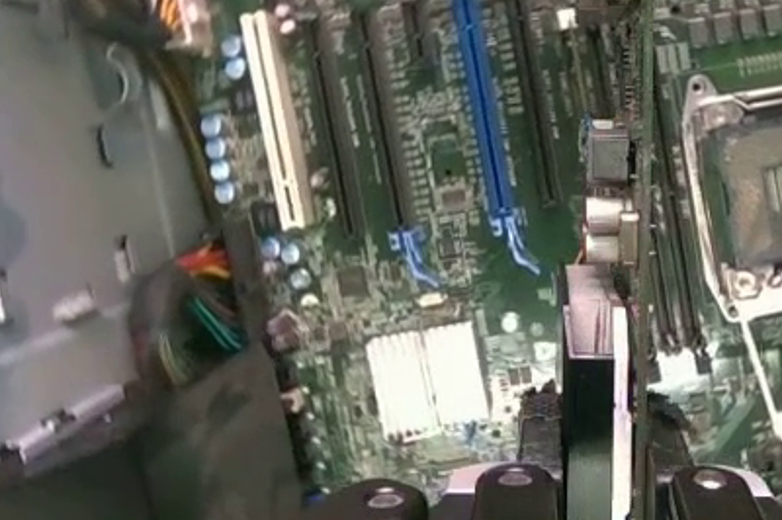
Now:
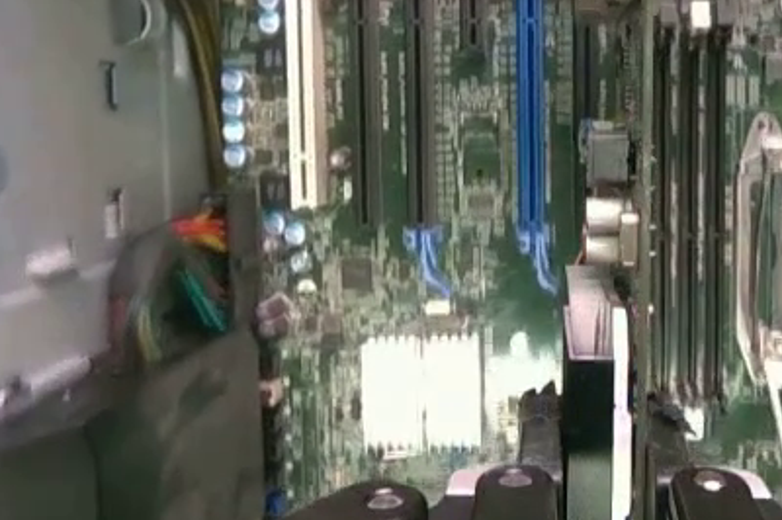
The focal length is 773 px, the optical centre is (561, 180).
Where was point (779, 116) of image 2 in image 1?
[710, 75]
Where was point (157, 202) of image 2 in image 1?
[161, 243]
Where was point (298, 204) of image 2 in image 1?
[288, 226]
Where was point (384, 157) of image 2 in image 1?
[359, 171]
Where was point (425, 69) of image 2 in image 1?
[382, 86]
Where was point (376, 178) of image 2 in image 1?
[355, 192]
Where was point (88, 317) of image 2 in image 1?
[115, 351]
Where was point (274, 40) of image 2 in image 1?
[242, 82]
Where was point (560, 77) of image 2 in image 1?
[506, 72]
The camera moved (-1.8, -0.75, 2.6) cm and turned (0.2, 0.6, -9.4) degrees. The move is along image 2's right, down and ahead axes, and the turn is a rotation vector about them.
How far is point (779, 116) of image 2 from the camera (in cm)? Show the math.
Match in image 1: (710, 75)
Lens distortion: small
Without the rotation = (710, 75) rotated by (-0.2, -0.6, 9.4) degrees = (716, 103)
Disparity in x = 716 - 779 = -63 px
Pixels from centre = 716 - 561 = 155 px
Depth = (focal length * move right - pixels from centre * move ahead) / disparity = (773 * (-1.8) - 155 * 2.6) / (-63) = (-1391.4 - 403) / (-63) = -1794.4 / (-63) = 28.5 cm
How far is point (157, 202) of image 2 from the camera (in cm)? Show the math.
Match in image 1: (161, 243)
Lens distortion: small
Without the rotation = (161, 243) rotated by (-0.2, -0.6, 9.4) degrees = (145, 179)
Disparity in y = 179 - 202 = -23 px
Pixels from centre = 179 - 180 = -1 px
Depth = (focal length * move down - pixels from centre * move ahead) / disparity = (773 * (-0.75) - (-1) * 2.6) / (-23) = (-579.75 - (-2.6)) / (-23) = -577.15 / (-23) = 25.1 cm
